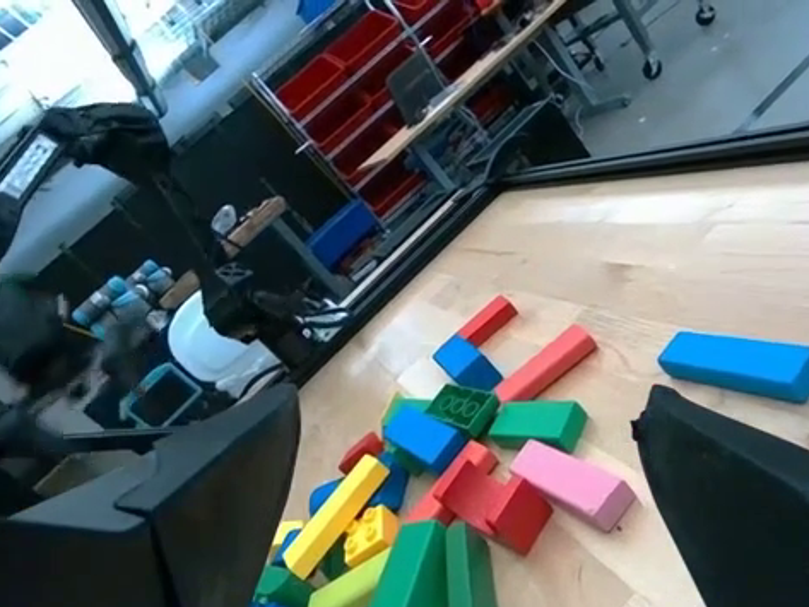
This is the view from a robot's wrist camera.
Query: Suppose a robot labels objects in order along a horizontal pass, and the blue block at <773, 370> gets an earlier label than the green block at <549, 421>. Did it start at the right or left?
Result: right
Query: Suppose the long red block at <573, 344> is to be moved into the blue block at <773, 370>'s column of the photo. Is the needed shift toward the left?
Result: no
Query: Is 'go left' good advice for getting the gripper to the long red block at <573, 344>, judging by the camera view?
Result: no
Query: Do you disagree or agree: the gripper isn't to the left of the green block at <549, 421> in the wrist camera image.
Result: disagree
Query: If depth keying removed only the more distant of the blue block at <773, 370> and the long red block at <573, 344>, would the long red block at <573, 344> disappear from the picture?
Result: yes
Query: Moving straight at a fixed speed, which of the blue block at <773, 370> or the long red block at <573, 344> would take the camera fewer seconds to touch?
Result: the blue block
